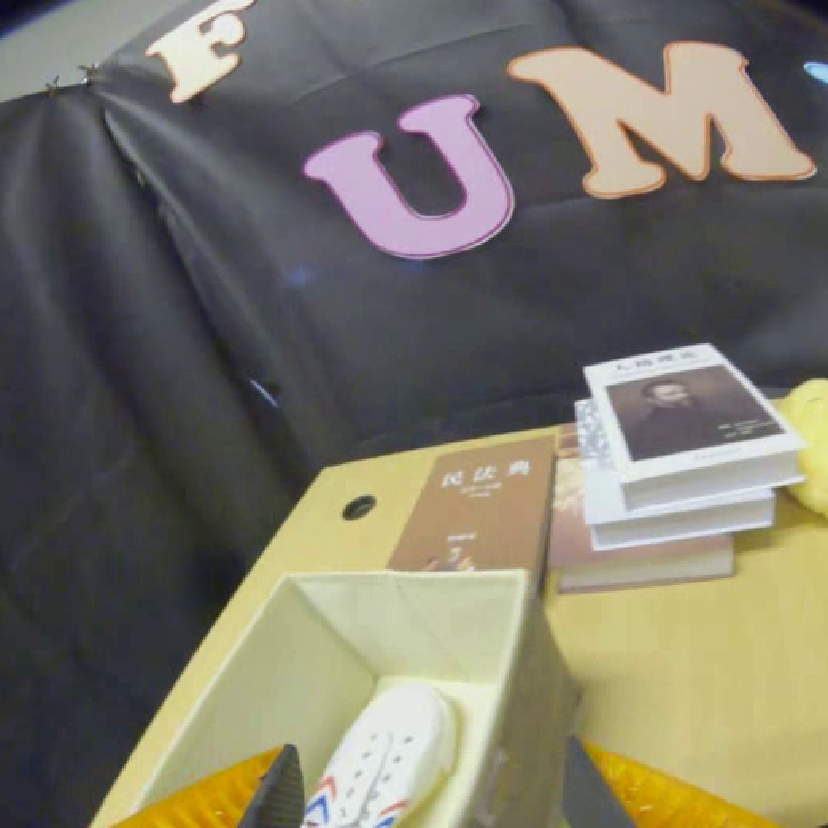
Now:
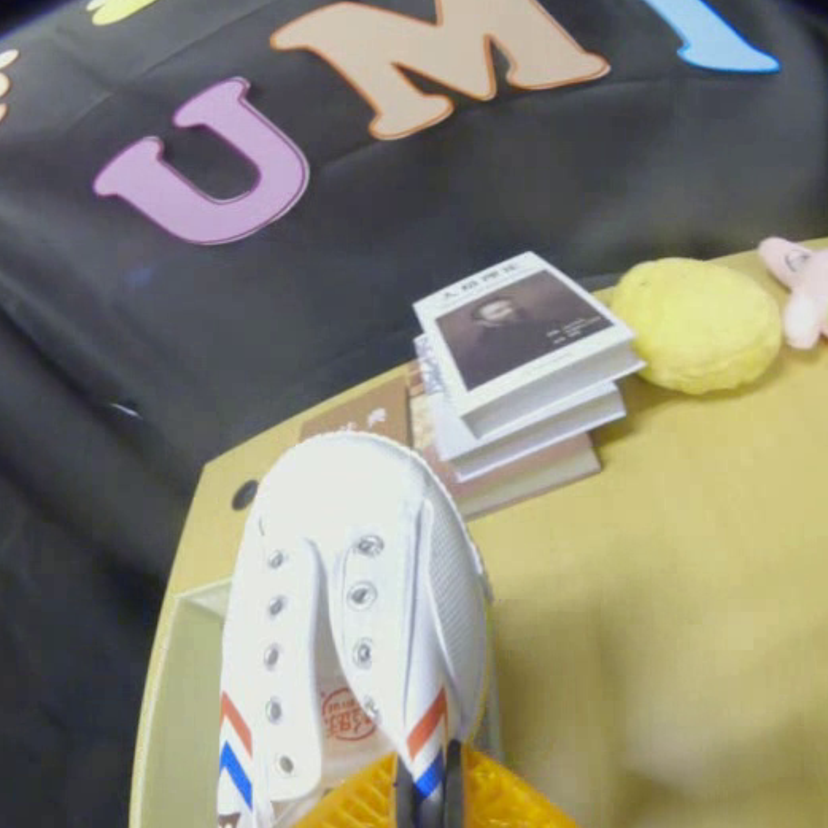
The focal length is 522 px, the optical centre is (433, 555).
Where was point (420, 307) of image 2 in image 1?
[591, 372]
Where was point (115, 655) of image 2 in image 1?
[167, 621]
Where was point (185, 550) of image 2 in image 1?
[278, 542]
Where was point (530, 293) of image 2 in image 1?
[705, 383]
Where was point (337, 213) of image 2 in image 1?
[531, 258]
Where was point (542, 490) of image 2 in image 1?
[666, 579]
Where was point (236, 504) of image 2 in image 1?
[346, 514]
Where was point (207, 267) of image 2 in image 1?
[391, 278]
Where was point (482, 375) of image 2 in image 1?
[647, 451]
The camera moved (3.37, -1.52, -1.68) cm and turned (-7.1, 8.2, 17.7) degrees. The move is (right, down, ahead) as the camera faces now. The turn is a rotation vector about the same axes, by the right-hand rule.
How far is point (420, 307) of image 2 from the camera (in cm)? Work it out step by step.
In image 1: (591, 372)
Lens distortion: too large to triangulate
Depth: about 56.8 cm
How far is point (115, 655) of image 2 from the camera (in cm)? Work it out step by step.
In image 1: (167, 621)
Lens distortion: too large to triangulate
Depth: about 74.4 cm
